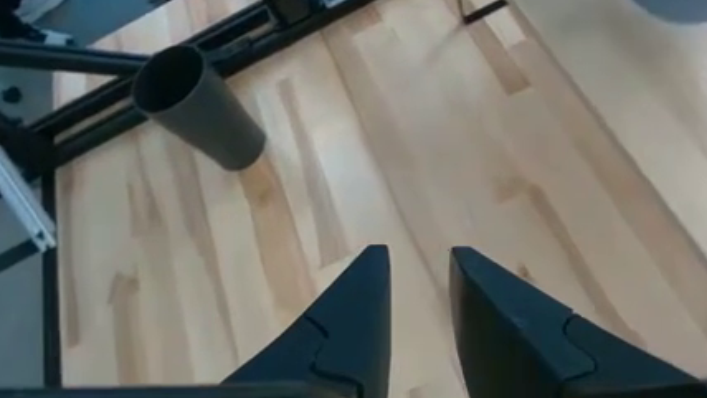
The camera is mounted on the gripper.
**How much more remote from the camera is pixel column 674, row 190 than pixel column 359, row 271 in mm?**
193

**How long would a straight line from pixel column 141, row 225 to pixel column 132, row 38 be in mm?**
294

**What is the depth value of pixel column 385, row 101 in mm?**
558

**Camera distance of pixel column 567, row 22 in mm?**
350

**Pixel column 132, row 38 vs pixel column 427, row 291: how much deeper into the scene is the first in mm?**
278

